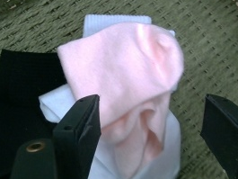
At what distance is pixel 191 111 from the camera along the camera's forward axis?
0.209m

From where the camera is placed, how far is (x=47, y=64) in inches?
7.90

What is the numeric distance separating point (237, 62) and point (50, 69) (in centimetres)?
21.2

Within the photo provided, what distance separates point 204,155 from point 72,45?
0.558 feet

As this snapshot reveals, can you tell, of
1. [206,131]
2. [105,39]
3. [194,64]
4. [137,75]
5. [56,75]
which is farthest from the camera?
[194,64]

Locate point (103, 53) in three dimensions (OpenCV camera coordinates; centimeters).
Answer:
(-1.2, -2.9, 16.1)

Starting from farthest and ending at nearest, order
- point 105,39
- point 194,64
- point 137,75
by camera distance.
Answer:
1. point 194,64
2. point 105,39
3. point 137,75

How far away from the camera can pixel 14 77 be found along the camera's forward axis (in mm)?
192

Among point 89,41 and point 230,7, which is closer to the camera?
point 89,41

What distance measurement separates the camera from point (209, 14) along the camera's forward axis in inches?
9.26

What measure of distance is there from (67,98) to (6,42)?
9.4cm

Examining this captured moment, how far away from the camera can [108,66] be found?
154 mm

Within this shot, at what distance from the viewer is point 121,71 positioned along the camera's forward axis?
5.70 inches

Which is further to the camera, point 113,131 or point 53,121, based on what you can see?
point 53,121

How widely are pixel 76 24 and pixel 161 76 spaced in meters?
0.124

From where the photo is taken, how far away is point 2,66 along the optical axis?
19.3 cm

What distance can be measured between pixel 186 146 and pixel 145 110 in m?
0.094

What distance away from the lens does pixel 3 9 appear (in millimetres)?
211

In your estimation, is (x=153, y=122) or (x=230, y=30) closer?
(x=153, y=122)

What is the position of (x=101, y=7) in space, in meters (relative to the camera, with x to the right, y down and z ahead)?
(-0.019, -0.092, 0.225)

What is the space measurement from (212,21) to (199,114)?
0.115 m

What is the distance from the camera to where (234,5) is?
0.781 feet

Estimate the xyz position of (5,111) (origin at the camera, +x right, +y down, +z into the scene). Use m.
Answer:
(-0.098, 0.019, 0.174)
